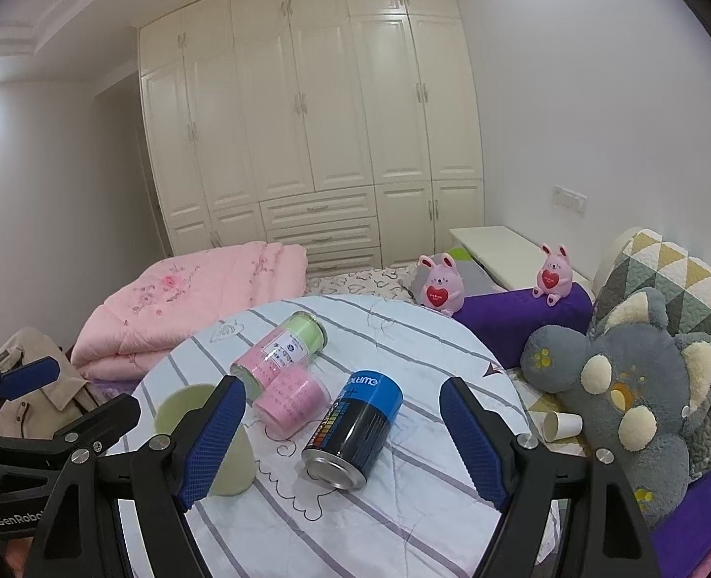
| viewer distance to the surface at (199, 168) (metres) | 1.86 |
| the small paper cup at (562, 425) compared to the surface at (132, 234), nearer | small paper cup at (562, 425) |
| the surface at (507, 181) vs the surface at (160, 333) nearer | surface at (160, 333) |
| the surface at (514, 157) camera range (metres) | 1.47 |
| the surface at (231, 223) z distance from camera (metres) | 2.05 |
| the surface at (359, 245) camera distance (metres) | 2.17 |
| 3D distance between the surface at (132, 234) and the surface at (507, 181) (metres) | 3.55 |
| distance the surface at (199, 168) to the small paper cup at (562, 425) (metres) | 2.38 |
